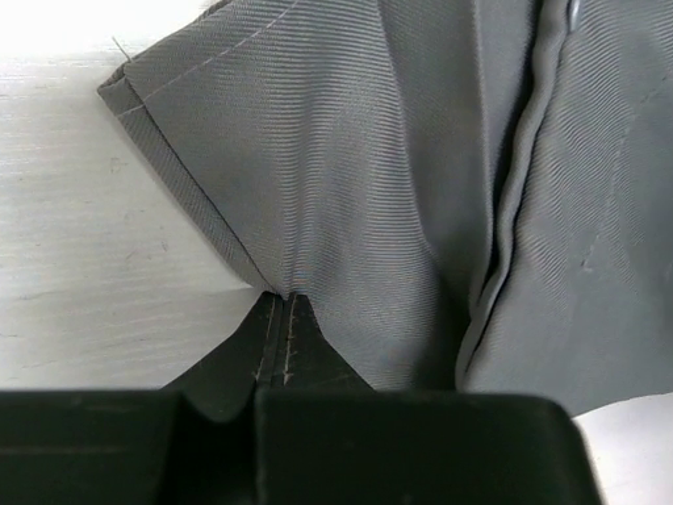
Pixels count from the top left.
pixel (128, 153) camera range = 11.7 cm
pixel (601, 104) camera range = 15.1 cm
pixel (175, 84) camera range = 11.1 cm
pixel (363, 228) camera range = 14.1 cm
